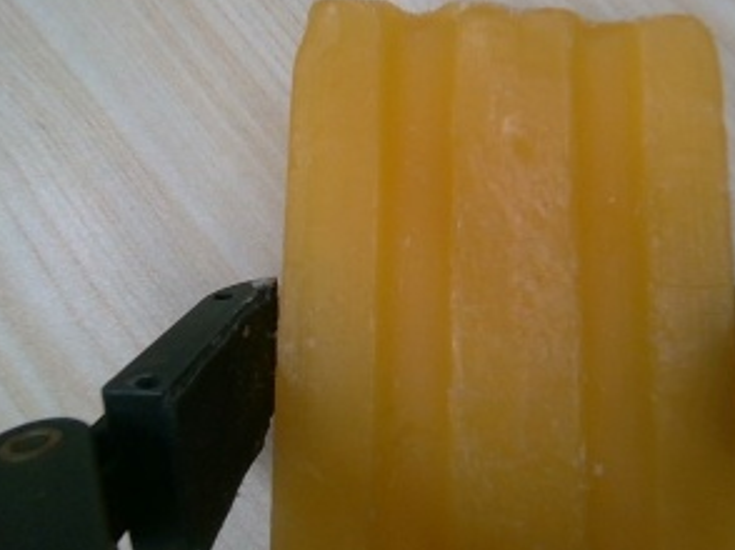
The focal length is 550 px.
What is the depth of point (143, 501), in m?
0.064
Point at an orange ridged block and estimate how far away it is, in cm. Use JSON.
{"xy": [511, 421], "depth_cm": 7.0}
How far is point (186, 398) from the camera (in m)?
0.063
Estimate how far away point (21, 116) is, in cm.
11.3
